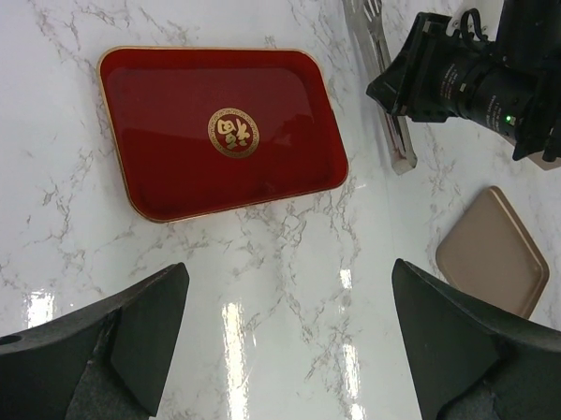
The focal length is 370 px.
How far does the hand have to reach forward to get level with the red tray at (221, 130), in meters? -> 0.238
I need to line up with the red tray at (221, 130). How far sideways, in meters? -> 0.071 left
